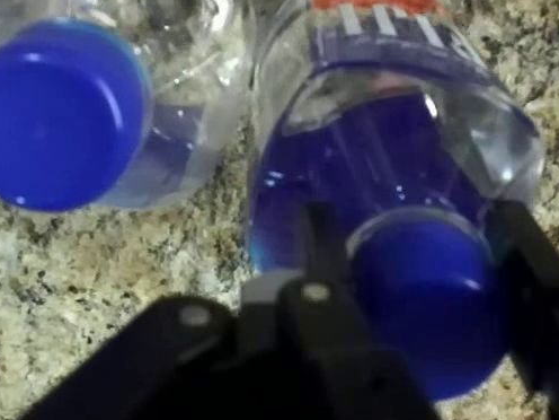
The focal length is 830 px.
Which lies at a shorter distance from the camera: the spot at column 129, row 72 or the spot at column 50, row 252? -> the spot at column 129, row 72
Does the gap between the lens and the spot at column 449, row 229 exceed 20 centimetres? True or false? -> false
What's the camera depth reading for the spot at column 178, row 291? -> 34.4 centimetres
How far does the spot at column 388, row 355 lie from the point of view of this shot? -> 10.4 centimetres
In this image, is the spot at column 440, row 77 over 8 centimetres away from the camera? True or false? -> true
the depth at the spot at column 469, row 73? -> 18.6 centimetres
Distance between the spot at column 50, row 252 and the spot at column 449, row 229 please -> 22.3 centimetres
